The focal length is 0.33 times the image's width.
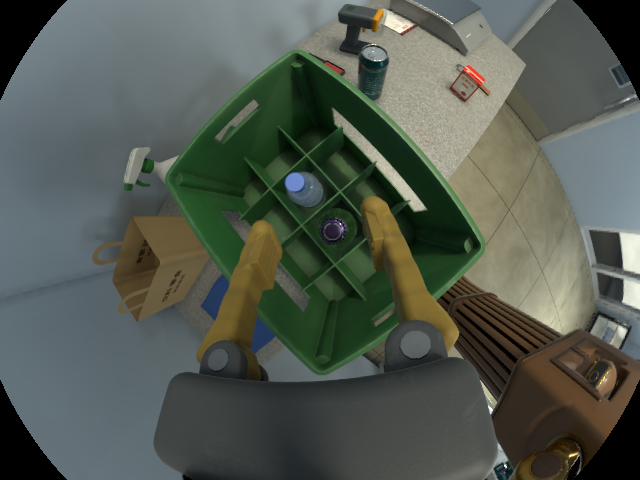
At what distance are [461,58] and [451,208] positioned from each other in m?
0.668

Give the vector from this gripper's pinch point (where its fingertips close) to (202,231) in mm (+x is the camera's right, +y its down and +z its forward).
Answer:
(-169, -5, 136)

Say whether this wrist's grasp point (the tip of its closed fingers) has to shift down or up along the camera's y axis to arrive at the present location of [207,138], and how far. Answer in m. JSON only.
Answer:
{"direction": "up", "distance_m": 0.152}

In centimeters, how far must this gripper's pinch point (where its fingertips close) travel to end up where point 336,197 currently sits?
27.5

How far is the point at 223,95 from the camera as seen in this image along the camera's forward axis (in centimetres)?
45.9

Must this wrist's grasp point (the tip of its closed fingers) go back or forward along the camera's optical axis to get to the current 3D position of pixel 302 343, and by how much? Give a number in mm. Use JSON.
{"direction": "forward", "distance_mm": 149}

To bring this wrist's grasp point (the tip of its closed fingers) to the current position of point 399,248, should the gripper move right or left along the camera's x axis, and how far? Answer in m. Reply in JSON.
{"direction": "right", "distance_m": 0.036}

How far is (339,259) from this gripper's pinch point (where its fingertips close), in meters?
0.266

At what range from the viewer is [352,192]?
48.5cm

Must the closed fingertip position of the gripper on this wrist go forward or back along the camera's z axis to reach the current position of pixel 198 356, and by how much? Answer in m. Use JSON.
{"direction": "back", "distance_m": 0.072}

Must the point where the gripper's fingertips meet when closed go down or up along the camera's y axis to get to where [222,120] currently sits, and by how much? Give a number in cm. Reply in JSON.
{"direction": "up", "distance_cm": 17.5}

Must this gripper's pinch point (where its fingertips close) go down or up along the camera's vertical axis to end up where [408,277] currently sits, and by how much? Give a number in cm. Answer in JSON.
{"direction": "down", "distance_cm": 2.1}

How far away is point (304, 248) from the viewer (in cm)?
51.1

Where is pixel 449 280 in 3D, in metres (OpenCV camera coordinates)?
(0.163, 0.051, 0.227)

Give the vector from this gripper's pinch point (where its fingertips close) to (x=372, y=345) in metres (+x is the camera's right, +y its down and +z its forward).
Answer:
(0.070, 0.146, 0.111)

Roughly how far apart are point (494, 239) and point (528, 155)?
0.938m

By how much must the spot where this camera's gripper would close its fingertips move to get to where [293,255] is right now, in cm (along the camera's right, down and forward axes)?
(-6.5, 4.6, 38.1)

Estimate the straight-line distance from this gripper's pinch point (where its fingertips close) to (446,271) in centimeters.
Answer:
21.3

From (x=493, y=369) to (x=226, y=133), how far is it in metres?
1.021

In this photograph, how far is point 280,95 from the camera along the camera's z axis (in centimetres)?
30.0
